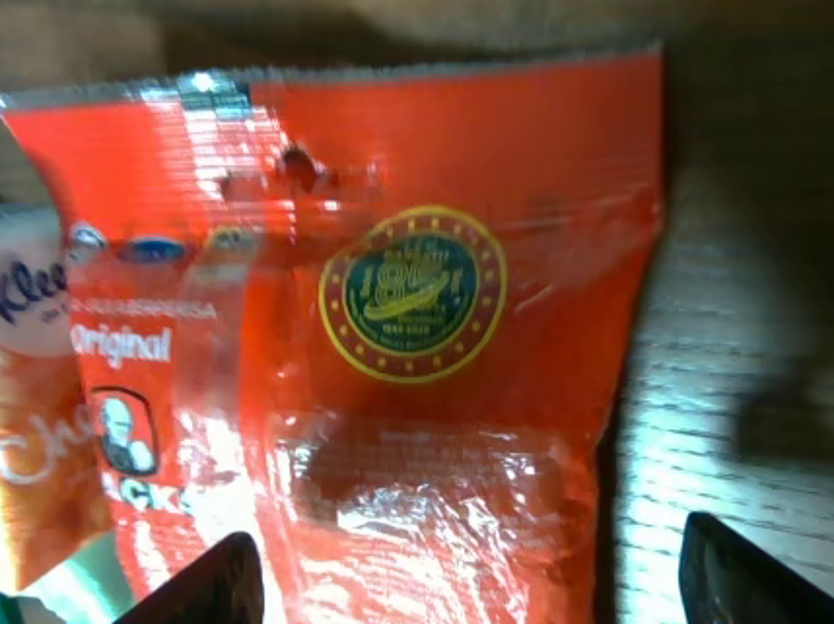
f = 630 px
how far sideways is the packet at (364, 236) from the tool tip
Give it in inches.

left: 0.6 in

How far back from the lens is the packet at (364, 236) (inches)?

approximately 4.0 in

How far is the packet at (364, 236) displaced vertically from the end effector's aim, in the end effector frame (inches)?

up: 1.8 in

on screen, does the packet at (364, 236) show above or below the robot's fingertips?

above

